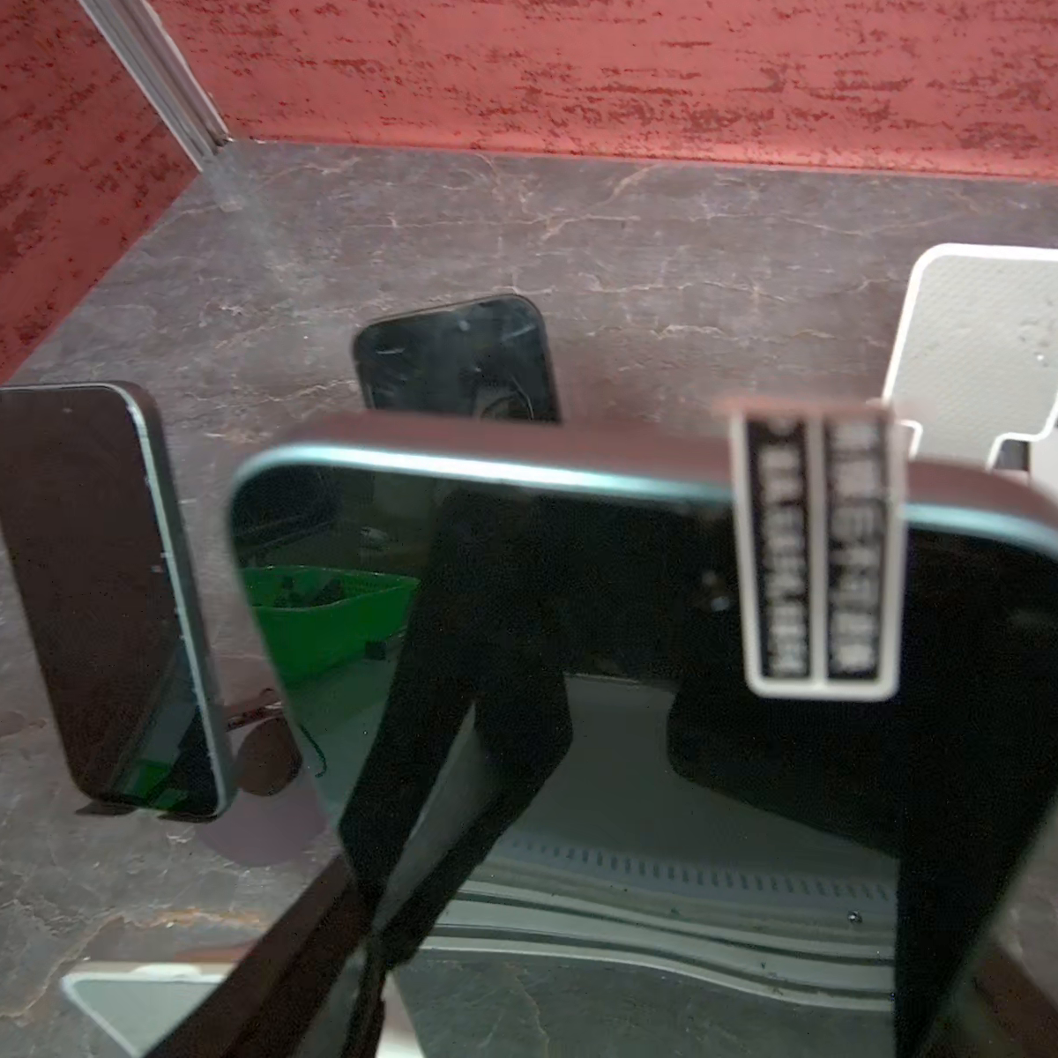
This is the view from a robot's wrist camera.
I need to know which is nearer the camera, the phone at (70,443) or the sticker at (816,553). I'd say the sticker.
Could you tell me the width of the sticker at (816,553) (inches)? Maybe 0.4 in.
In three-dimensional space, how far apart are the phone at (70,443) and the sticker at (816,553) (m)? Estimated: 0.244 m.
